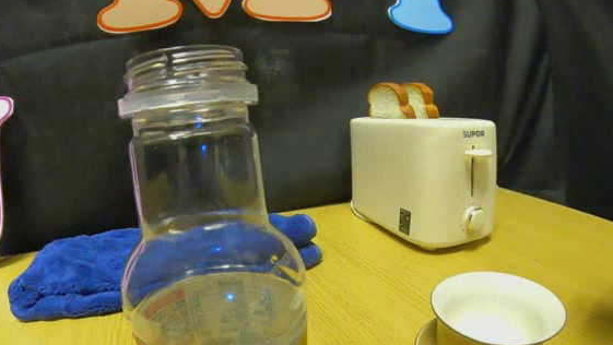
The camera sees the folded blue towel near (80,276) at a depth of 251 millimetres.
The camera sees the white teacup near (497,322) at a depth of 177 millimetres.
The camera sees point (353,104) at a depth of 563 millimetres.
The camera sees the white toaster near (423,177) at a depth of 354 millimetres.
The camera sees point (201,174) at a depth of 83 millimetres.
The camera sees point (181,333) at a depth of 76 millimetres.
